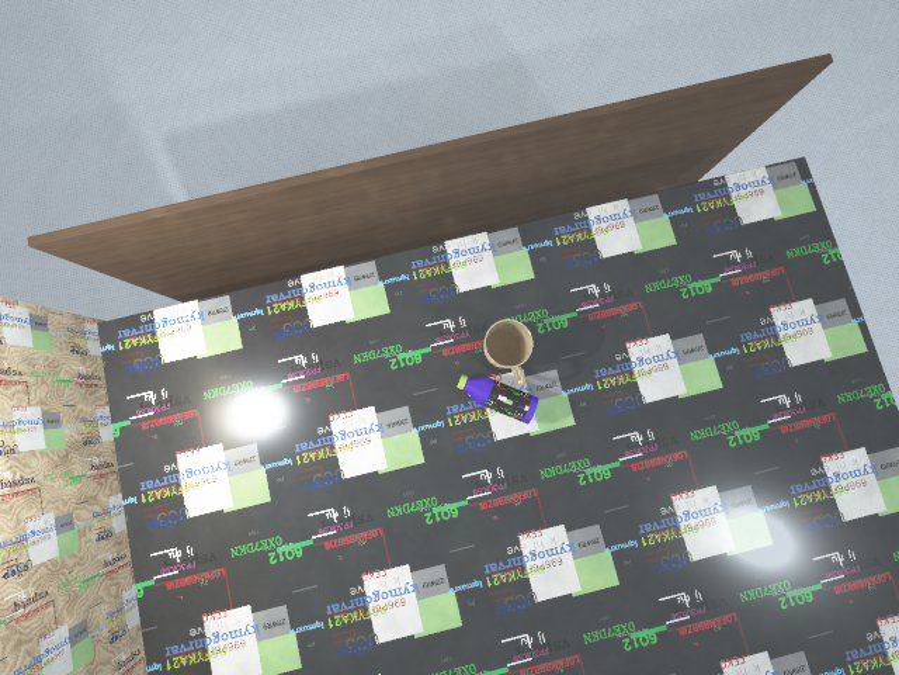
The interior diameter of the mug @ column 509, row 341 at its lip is 92 mm.
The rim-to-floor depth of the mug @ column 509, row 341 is 96 mm.
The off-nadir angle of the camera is 8°.
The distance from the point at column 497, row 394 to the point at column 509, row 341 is 133 mm.
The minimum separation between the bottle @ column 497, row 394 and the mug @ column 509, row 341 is 13 mm.
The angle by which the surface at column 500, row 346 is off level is 0°.
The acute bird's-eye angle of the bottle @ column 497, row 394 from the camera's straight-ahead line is 67°.
